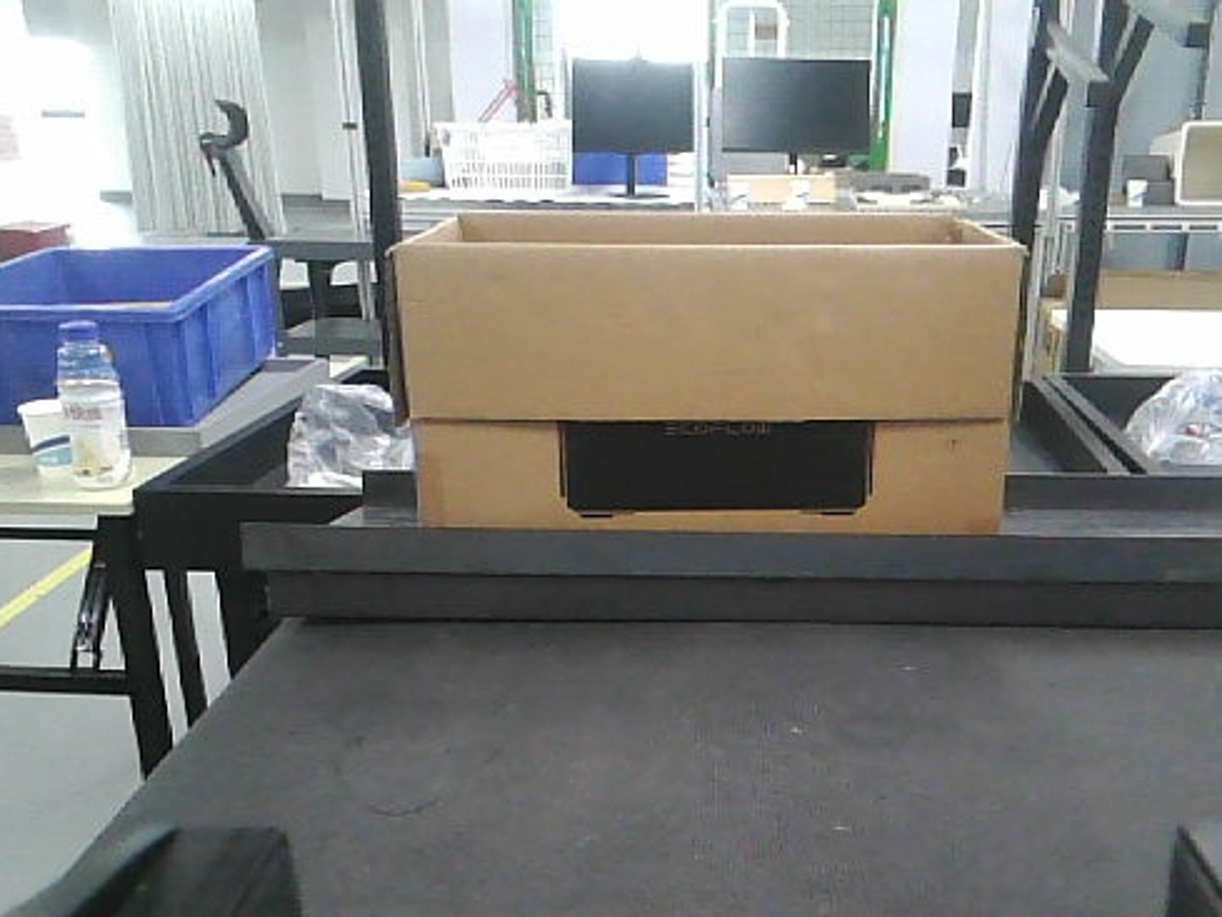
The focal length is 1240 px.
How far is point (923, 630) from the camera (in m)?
0.968
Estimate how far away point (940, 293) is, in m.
0.916
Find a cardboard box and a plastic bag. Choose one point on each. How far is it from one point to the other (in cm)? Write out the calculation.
Cardboard box: at (713, 343), depth: about 92.0 cm
Plastic bag: at (1203, 418), depth: about 170.8 cm
Difference across the image: about 66.0 cm
Depth difference = 170.8 - 92.0 = 78.8 cm
Distance = sqrt(difference across the image^2 + depth difference^2) = sqrt(66.0^2 + 78.8^2) = 102.8 cm
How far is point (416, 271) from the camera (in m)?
0.892
